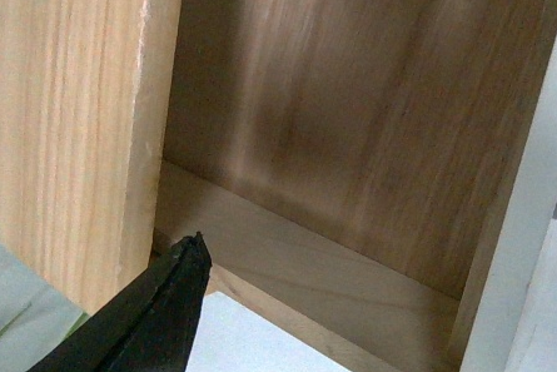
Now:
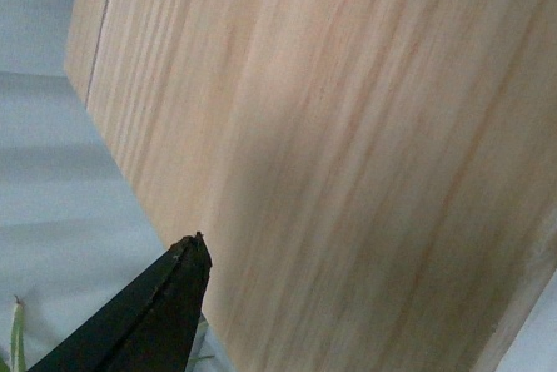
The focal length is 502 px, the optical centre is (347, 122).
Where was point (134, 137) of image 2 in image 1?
out of view
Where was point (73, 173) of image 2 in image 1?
out of view
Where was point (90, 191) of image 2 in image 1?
out of view
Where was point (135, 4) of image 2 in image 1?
out of view
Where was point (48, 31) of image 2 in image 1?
out of view
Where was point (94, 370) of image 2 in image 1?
on the gripper
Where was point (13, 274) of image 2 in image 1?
out of view
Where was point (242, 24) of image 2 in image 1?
out of view
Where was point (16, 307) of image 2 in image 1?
out of view
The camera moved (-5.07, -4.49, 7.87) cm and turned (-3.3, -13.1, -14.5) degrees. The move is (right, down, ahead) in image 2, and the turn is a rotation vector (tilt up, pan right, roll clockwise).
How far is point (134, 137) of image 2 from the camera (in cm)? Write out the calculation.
Match in image 1: out of view, so can't triangulate
Estimated depth ~ 18.7 cm
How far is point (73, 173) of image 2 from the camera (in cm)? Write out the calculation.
Match in image 1: out of view, so can't triangulate
Estimated depth ~ 36.1 cm
